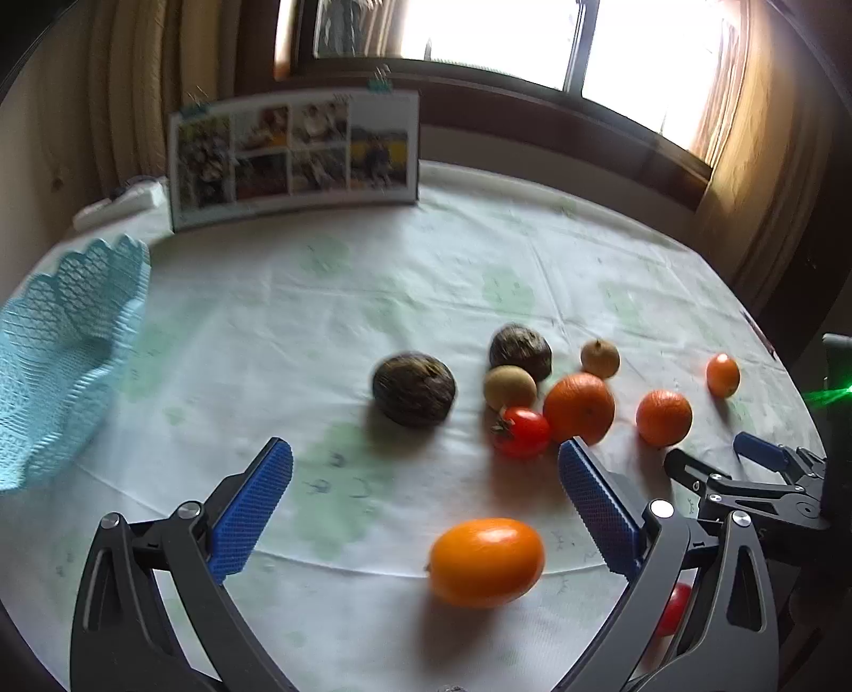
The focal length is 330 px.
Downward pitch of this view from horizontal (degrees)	45 degrees
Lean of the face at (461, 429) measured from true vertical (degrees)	90 degrees
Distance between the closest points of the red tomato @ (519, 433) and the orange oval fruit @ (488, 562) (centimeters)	4.1 centimetres
